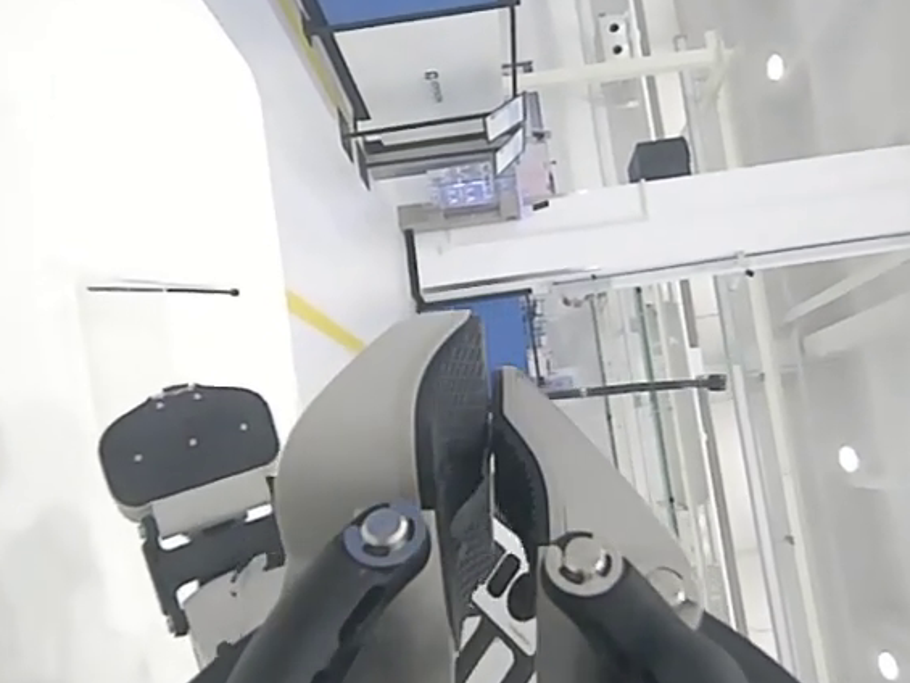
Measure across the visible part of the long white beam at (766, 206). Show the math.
True size ≈ 44.9 cm
Endpoints: (759, 165), (778, 265)
Size in the image = √((778 − 759)² + (265 − 165)²) = 102 px
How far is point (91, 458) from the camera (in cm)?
36.3
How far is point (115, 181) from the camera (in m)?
0.43
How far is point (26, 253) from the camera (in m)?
0.34
